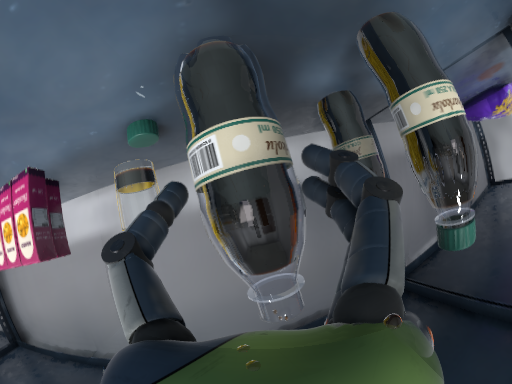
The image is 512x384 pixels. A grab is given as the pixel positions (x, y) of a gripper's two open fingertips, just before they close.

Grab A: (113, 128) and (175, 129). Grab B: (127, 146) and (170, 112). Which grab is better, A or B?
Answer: B

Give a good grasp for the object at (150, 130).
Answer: [[126, 116], [161, 138]]

